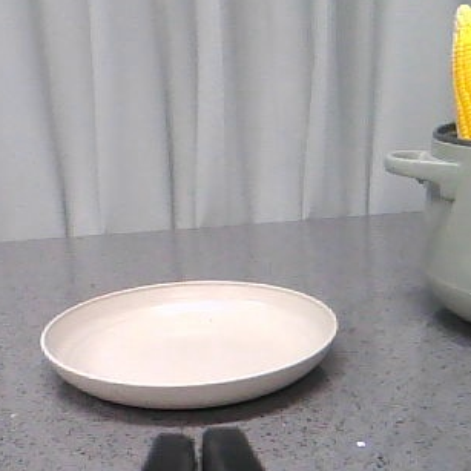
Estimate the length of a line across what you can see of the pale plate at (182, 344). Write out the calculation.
Real span ≈ 18.9 cm
Edge pixels: (47, 354), (333, 335)
Span in the image = √((333 − 47)² + (354 − 335)²) = 287 px
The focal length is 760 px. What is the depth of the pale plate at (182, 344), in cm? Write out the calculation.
Distance = focal length × real span ÷ span in the image = 760 × 18.9 ÷ 287 = 50.0 cm
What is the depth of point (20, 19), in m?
0.854
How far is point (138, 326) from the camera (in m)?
0.564
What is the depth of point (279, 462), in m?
0.389
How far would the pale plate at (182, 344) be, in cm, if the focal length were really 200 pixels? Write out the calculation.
Distance = focal length × real span ÷ span in the image = 200 × 18.9 ÷ 287 = 13.2 cm
